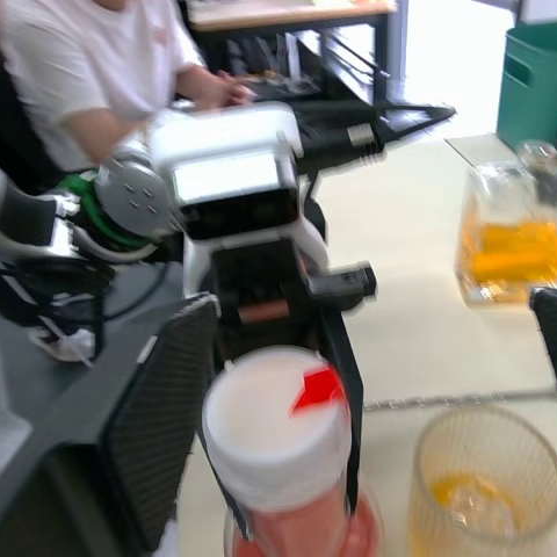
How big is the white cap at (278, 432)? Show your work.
Real span ≈ 4.1 cm
Edge pixels: (244, 357), (310, 501)
Span in pixels = √((310 − 244)² + (501 − 357)²) = 158 px
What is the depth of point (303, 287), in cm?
17.8
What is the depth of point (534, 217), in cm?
37.5
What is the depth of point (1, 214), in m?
0.294
